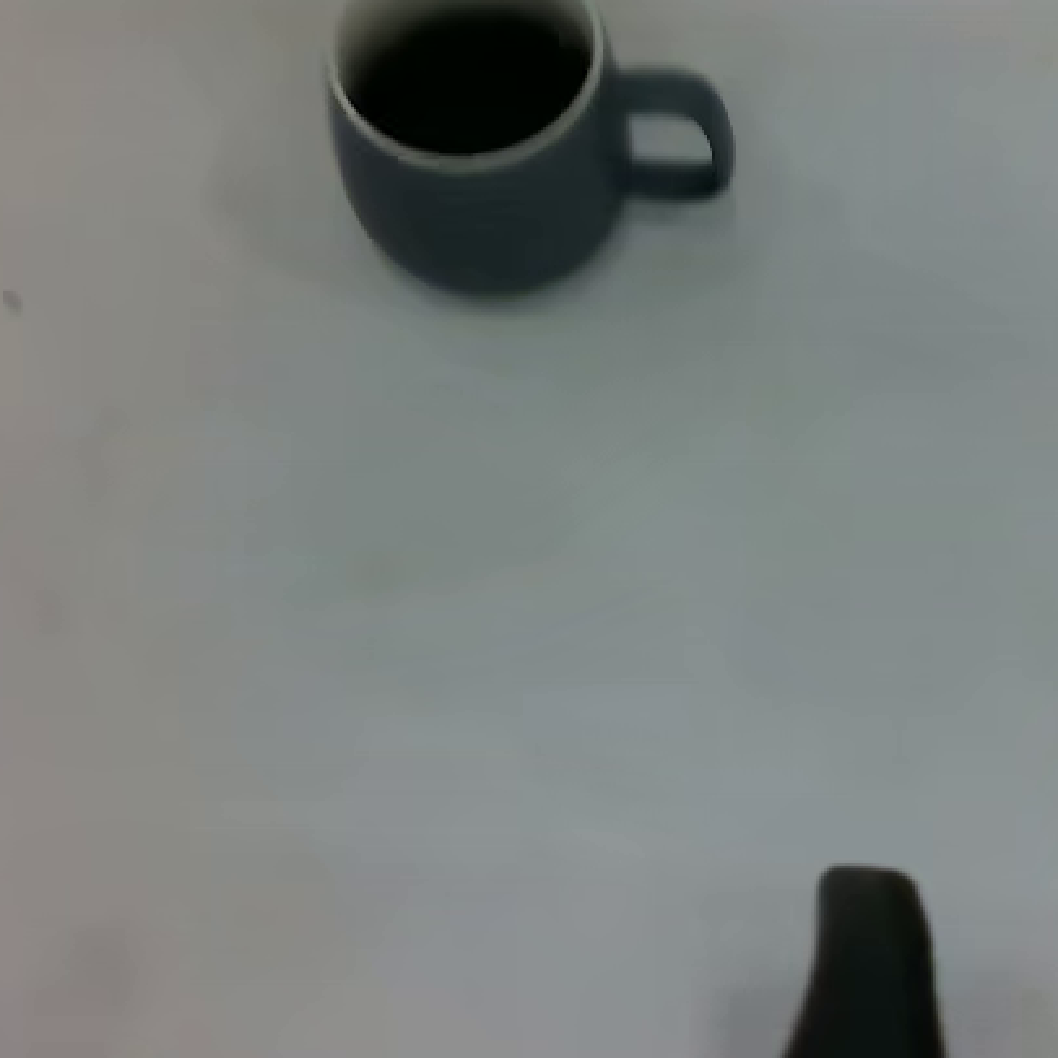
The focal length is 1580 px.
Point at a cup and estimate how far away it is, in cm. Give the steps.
Pixel: (484, 102)
Edge pixels: (345, 189), (610, 50)
Span in the image = √((610 − 345)² + (189 − 50)²) = 299 px
Real span ≈ 9.5 cm
Distance = focal length × real span ÷ span in the image = 1580 × 9.5 ÷ 299 = 50.2 cm
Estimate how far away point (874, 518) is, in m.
0.525
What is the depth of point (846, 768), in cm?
49.8
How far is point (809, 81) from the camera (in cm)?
57.8
